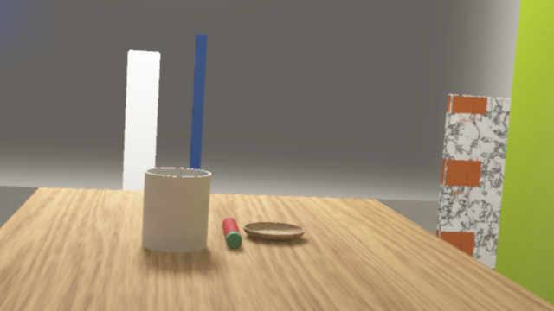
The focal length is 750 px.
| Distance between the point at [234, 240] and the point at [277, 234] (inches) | 2.4 |
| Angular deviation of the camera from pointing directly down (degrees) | 84 |
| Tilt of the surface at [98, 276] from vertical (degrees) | 90 |
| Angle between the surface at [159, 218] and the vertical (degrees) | 0 |
